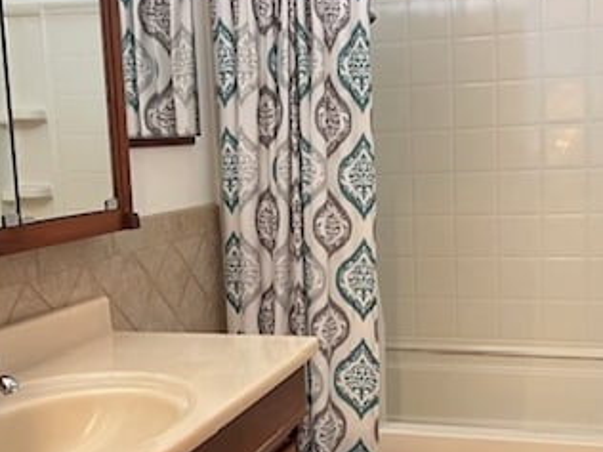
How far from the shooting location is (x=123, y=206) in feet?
6.82

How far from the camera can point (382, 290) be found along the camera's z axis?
345 cm

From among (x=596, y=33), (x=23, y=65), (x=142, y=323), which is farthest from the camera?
(x=596, y=33)

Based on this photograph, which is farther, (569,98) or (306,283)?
(569,98)

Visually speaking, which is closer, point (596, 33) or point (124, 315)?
point (124, 315)

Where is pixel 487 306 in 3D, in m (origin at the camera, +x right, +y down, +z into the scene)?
(0.71, 0.31, 3.29)

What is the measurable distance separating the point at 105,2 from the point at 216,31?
49 centimetres

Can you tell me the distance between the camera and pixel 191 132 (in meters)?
2.48

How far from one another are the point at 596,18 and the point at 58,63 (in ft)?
6.37

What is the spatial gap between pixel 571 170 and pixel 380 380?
3.83ft

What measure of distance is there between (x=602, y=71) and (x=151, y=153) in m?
1.67

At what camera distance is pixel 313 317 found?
2.49 m

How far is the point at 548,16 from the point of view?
3105 mm

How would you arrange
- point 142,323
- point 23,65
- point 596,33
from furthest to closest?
point 596,33, point 142,323, point 23,65

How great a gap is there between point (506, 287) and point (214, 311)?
1.23m

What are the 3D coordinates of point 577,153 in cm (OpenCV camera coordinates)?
(99, -26, 312)

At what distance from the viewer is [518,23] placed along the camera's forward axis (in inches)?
124

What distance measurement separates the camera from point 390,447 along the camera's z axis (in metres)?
2.69

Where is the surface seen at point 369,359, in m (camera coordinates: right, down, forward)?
(0.19, 0.38, 2.47)

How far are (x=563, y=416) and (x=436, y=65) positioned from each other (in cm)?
140

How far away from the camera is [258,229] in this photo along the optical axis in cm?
253

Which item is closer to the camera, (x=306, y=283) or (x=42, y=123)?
(x=42, y=123)

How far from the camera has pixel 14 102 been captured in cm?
182
